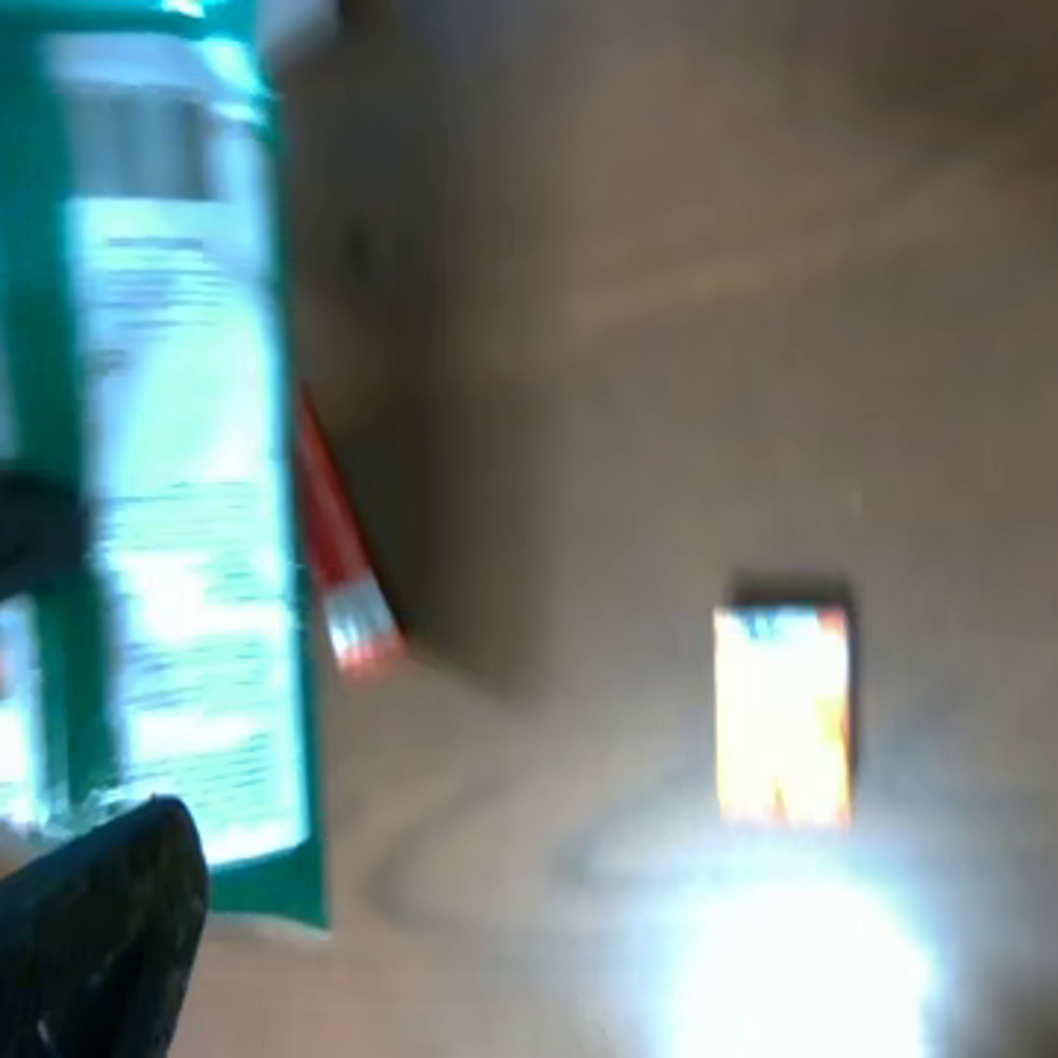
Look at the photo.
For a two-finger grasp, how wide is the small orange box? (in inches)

2.0 inches

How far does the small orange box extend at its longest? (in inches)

3.6 inches

